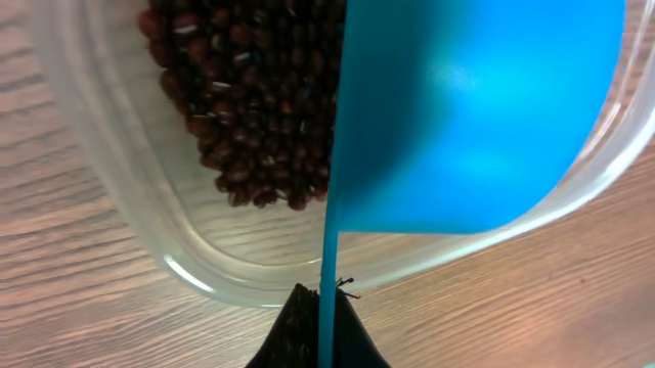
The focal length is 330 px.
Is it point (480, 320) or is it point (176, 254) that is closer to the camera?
point (176, 254)

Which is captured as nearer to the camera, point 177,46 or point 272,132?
point 177,46

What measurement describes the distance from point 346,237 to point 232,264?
0.212 feet

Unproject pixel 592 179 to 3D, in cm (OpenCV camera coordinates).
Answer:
(18.5, -0.2, 22.7)

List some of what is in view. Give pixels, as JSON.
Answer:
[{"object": "blue scoop", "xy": [471, 113]}]

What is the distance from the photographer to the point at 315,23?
0.106 metres

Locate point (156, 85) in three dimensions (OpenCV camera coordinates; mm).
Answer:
(-66, -38, 129)

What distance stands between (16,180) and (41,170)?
0.010 m

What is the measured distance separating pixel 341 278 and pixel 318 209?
54 mm

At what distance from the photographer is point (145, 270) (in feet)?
0.541

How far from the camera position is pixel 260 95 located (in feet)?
0.358

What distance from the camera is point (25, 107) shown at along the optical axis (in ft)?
0.395

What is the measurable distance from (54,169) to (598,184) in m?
0.318

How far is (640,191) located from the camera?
0.250m

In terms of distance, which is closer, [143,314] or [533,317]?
[143,314]

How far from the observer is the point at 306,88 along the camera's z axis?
11.3 centimetres

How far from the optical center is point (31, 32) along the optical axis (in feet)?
0.365

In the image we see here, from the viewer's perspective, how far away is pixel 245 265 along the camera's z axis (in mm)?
181
